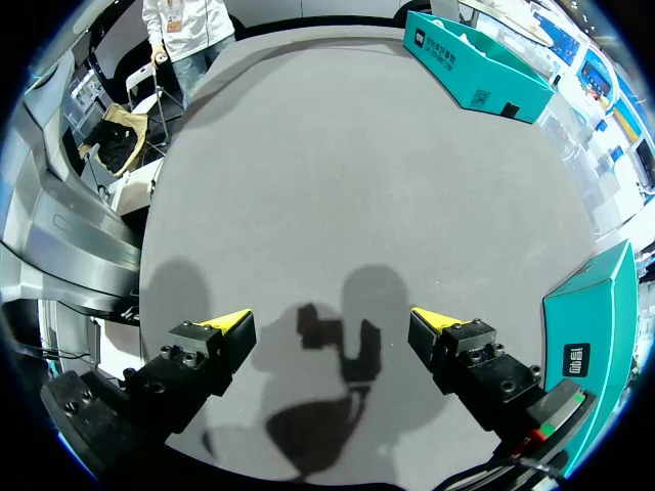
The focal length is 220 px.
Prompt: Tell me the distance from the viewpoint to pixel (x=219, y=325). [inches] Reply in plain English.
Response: The depth is 3.2 inches.

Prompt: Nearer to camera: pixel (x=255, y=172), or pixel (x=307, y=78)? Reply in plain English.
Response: I'd say pixel (x=255, y=172).

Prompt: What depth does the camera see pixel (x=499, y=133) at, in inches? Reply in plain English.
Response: Somewhere near 12.6 inches.

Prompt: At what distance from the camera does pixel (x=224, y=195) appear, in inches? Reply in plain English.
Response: It's roughly 10.9 inches from the lens.

